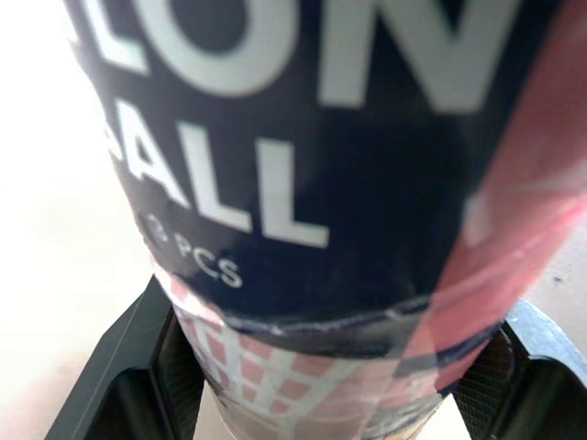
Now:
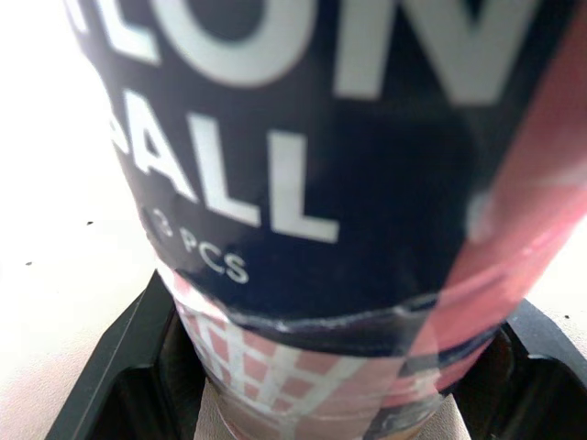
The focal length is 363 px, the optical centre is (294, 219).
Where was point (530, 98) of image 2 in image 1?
on the gripper
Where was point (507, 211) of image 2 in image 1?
moved
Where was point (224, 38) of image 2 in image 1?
moved
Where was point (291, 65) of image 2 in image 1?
moved
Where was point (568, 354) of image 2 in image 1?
on the gripper
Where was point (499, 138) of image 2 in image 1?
on the gripper
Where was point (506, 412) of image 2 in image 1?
on the gripper
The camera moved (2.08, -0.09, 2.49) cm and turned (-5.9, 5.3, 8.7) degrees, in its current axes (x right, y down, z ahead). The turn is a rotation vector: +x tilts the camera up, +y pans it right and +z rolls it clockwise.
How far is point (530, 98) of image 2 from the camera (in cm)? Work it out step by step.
Match in image 1: it moves with the camera, so can't triangulate
Depth by eye ≈ 2.9 cm
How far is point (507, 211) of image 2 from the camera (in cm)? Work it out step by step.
Match in image 1: it moved, so can't triangulate
Depth by eye ≈ 3.6 cm
